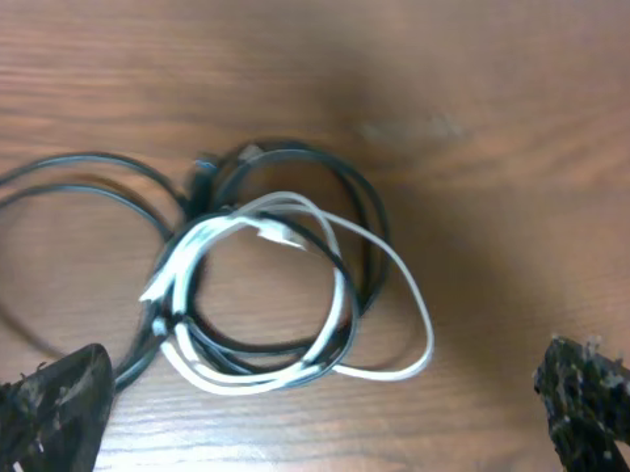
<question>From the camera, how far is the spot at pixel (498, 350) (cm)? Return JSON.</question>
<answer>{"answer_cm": 29.2}</answer>
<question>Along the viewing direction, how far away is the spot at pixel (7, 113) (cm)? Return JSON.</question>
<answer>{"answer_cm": 27.9}</answer>
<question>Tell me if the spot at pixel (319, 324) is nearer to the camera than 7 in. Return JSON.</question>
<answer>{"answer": false}</answer>
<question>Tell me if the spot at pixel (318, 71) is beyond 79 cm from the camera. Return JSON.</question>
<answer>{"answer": false}</answer>
